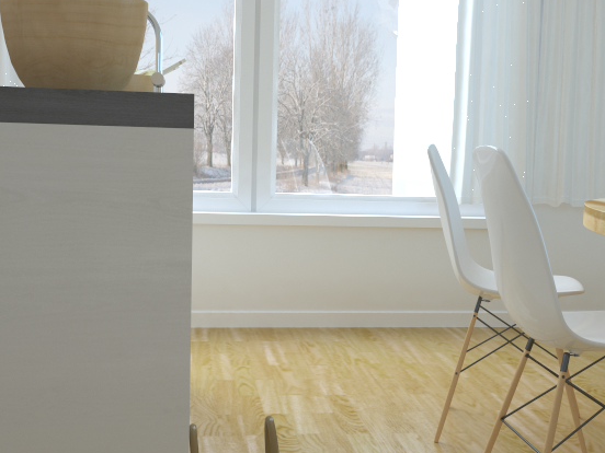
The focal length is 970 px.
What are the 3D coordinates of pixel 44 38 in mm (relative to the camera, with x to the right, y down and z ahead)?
(-345, -252, 1324)

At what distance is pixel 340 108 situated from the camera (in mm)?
4681

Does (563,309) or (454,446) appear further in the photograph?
(563,309)

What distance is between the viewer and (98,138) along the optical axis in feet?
3.65

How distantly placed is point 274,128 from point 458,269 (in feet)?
6.49

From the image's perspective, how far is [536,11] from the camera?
4547 mm

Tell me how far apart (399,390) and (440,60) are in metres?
1.88

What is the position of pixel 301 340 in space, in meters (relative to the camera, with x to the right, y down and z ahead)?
(0.00, 0.51, 4.34)

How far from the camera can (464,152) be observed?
458cm

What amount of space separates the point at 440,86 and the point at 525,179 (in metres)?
0.62

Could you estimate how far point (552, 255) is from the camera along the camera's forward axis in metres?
4.78

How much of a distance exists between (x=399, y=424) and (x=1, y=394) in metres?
2.12

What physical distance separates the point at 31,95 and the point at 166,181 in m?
0.17

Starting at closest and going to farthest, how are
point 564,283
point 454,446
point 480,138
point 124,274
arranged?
point 124,274
point 454,446
point 564,283
point 480,138

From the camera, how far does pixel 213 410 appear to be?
320cm

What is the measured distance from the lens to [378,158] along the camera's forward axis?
4.72 m

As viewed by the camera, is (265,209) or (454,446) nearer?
(454,446)

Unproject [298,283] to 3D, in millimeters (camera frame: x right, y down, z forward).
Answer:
(-17, 275, 4640)

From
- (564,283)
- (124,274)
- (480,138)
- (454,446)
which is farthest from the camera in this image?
(480,138)

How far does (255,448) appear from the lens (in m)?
2.83

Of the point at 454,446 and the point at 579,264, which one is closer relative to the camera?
the point at 454,446

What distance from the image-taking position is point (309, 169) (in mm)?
4687

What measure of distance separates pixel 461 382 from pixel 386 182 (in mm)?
1372
